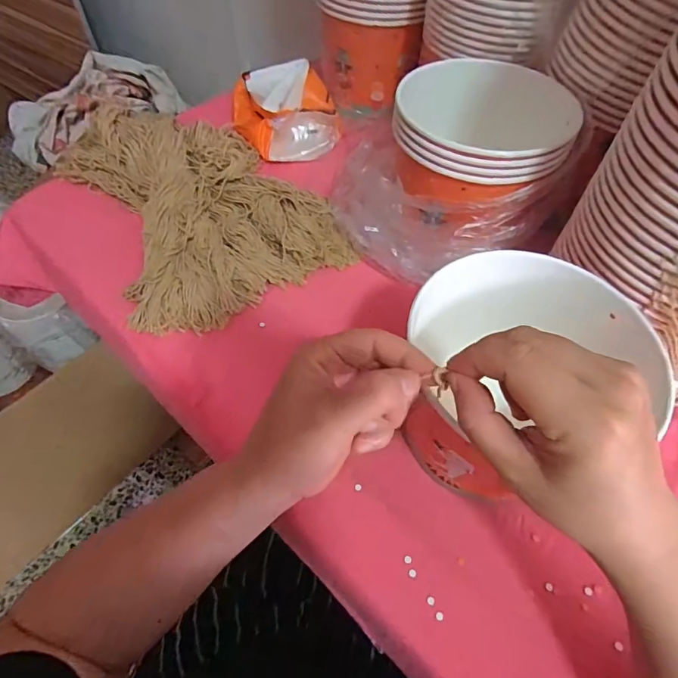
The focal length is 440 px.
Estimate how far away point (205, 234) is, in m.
0.473
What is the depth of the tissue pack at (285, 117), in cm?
58.5
